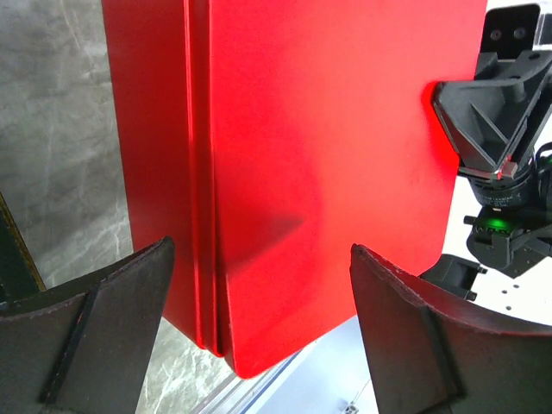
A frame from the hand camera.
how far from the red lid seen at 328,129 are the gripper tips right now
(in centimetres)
6.2 cm
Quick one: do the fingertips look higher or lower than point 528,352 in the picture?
higher
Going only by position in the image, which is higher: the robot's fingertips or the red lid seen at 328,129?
the red lid seen at 328,129
